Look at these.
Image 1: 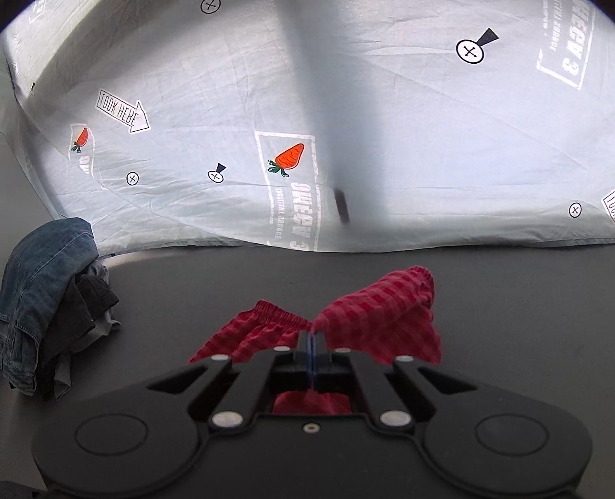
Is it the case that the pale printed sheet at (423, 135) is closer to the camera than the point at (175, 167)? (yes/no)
yes

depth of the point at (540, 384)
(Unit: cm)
About 22.0 cm from the camera.

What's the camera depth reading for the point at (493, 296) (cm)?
About 32.2 cm from the camera.

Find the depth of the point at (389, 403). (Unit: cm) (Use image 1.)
It's about 6.2 cm away.

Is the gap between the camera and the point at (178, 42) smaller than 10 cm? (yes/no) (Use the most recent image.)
no

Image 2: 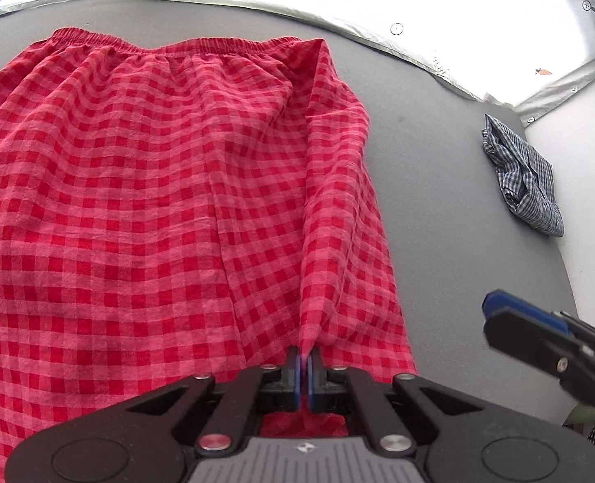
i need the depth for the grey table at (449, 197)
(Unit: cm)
About 36.1 cm.

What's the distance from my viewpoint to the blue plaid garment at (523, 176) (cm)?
I'd estimate 44.7 cm.

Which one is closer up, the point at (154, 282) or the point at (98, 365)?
It's the point at (98, 365).

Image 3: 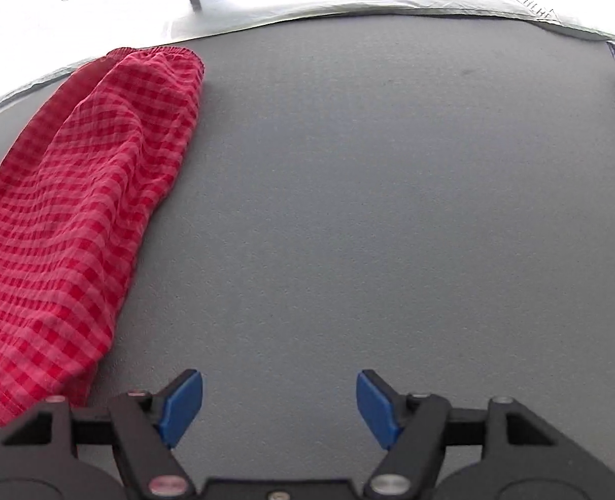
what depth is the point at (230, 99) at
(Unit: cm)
I'd say 36.4 cm.

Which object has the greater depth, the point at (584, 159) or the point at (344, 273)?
That's the point at (584, 159).

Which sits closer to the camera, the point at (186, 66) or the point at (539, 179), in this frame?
Looks like the point at (539, 179).

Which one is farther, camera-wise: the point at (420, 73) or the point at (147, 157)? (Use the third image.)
I think the point at (420, 73).

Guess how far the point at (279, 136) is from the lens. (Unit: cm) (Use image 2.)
Approximately 23.9 cm.

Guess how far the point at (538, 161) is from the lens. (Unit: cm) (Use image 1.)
Maybe 27.9 cm.

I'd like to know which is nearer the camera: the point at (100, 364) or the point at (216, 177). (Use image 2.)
It's the point at (100, 364).

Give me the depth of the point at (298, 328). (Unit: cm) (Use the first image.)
That's 34.3 cm.

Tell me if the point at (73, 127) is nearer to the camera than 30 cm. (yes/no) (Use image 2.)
yes

